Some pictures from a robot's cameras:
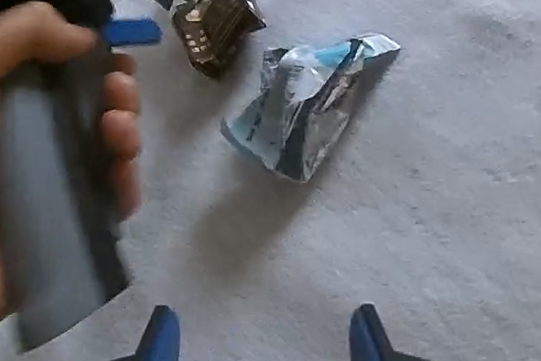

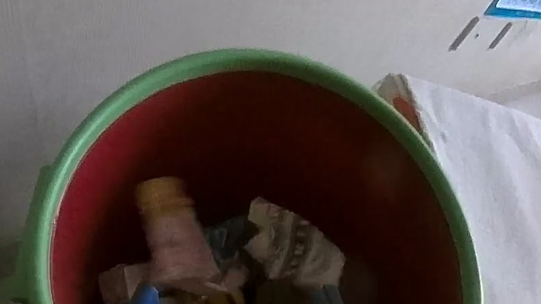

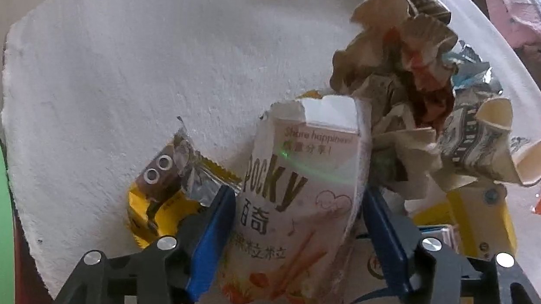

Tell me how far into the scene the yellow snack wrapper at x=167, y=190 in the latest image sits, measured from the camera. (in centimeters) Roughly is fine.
~10 centimeters

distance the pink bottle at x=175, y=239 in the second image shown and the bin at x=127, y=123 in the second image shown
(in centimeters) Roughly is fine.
~9 centimeters

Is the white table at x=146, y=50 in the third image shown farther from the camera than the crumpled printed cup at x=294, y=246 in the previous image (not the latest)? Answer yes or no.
no

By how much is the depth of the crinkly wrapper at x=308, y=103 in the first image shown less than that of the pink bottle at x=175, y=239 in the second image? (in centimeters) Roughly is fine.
7 centimeters

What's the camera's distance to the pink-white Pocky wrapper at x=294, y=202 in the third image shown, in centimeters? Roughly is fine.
~9 centimeters

